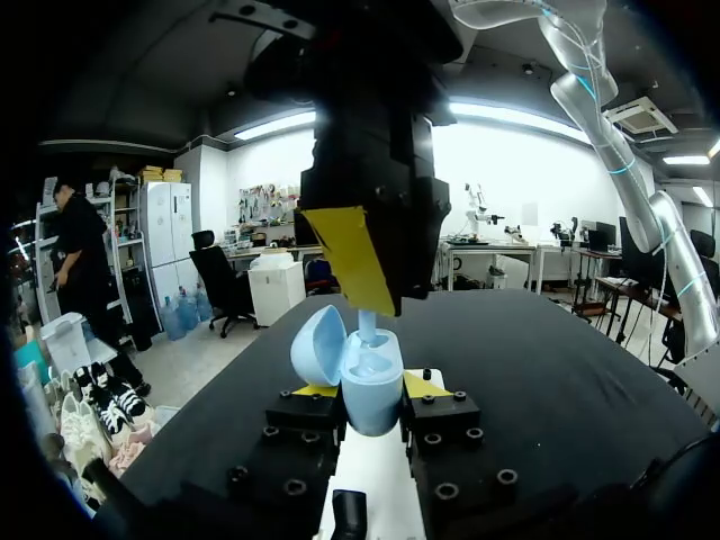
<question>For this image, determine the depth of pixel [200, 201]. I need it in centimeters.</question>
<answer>approximately 259.0 centimeters</answer>
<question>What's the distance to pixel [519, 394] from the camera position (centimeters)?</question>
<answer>approximately 22.9 centimeters</answer>
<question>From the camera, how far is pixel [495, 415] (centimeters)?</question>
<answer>approximately 20.6 centimeters</answer>
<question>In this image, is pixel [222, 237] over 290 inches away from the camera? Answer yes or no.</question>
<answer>no</answer>
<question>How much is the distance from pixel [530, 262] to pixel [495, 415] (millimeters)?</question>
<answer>approximately 2484 millimeters</answer>
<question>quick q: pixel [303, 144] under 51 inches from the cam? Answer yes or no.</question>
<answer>no</answer>
